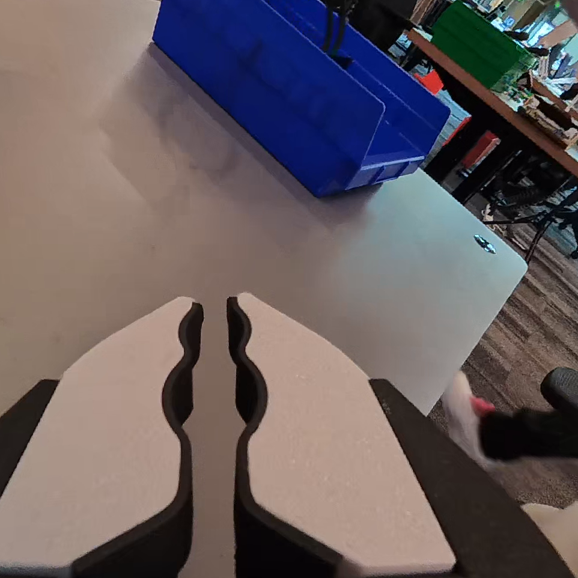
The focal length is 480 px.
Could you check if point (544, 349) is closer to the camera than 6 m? yes
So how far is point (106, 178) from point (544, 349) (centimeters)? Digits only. 261.5
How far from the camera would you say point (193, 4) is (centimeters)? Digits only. 50.1
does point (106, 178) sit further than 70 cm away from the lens no
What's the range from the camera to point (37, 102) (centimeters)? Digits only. 34.2
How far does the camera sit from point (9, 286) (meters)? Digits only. 0.218
